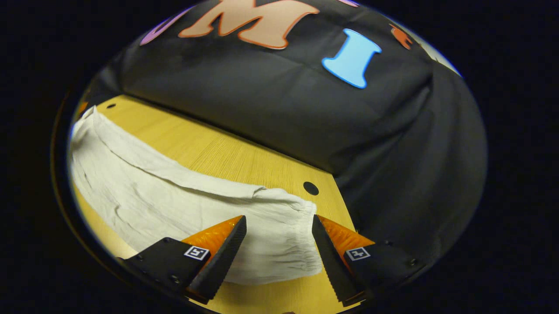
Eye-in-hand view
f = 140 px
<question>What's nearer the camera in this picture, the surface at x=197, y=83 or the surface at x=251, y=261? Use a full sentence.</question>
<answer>For the surface at x=197, y=83 versus the surface at x=251, y=261, closer to the camera is the surface at x=251, y=261.</answer>
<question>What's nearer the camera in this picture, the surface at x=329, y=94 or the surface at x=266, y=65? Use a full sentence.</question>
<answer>For the surface at x=329, y=94 versus the surface at x=266, y=65, closer to the camera is the surface at x=266, y=65.</answer>
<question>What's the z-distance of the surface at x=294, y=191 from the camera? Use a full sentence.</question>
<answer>The image puts the surface at x=294, y=191 at a depth of 35.2 centimeters.</answer>
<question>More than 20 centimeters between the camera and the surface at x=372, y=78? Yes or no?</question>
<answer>yes</answer>
